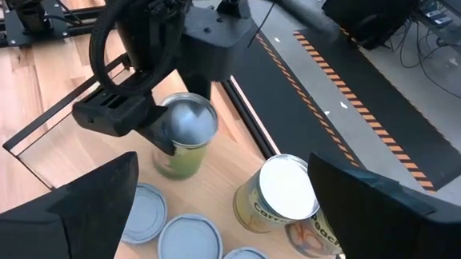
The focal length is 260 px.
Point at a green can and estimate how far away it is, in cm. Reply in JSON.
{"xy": [190, 124], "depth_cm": 26.6}
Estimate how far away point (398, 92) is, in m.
2.019
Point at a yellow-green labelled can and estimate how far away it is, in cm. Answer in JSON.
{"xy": [274, 200], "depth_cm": 25.5}
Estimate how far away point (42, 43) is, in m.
0.609
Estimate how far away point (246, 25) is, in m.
0.198
